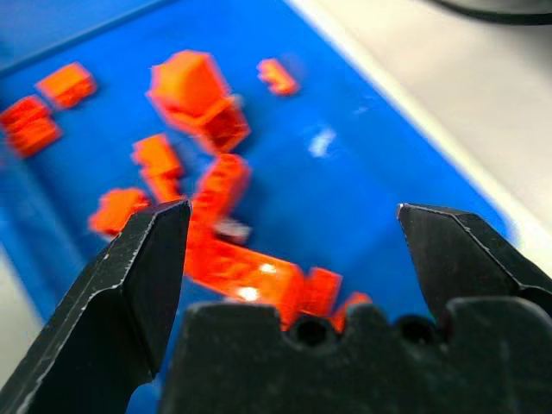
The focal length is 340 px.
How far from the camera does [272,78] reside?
226 mm

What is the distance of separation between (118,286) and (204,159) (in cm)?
15.6

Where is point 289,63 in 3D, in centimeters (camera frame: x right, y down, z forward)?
(1.2, -9.9, 23.4)

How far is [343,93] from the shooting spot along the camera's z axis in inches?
8.91

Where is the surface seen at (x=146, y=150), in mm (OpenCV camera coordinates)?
(-74, -33, 199)

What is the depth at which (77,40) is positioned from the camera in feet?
0.792

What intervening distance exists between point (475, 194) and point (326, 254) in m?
0.095

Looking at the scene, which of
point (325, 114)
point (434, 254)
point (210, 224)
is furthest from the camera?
point (325, 114)

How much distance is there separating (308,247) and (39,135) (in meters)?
0.179

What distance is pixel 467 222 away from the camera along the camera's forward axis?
0.075 m

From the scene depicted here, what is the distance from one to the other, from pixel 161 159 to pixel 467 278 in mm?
166

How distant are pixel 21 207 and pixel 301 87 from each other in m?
0.184

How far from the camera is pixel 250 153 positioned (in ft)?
0.691

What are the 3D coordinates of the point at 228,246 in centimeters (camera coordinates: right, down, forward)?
(-2.1, 1.9, 16.8)

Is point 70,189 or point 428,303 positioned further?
point 70,189

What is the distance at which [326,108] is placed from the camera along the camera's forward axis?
0.223 m

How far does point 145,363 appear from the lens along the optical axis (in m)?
0.068

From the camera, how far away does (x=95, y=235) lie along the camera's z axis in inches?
7.50

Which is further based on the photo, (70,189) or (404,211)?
(70,189)

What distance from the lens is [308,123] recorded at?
220 millimetres

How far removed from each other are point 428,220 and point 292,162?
0.129 meters

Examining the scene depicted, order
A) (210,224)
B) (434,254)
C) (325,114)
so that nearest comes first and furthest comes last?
(434,254) → (210,224) → (325,114)
